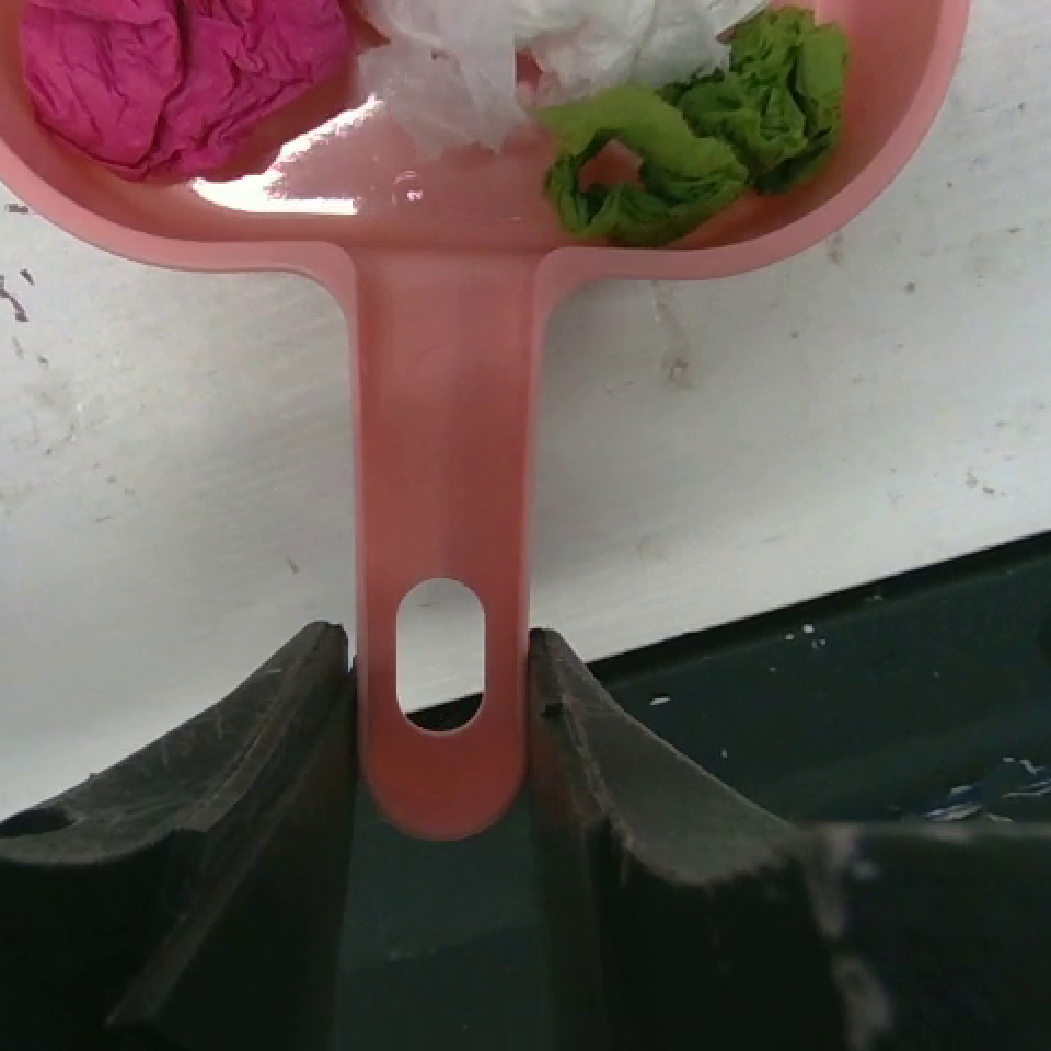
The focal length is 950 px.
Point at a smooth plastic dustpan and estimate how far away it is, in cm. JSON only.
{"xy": [465, 213], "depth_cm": 14.3}
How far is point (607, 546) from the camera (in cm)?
20.0
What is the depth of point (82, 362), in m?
0.178
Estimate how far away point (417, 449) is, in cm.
13.1
